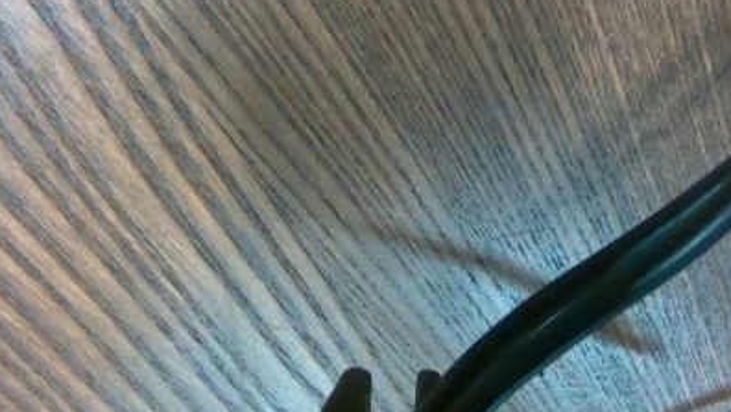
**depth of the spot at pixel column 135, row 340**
12.3 centimetres.

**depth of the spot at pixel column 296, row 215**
10.9 centimetres.

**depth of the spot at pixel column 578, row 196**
11.0 centimetres.

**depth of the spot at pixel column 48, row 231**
10.7 centimetres.

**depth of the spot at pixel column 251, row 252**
11.2 centimetres.

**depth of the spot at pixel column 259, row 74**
9.4 centimetres.

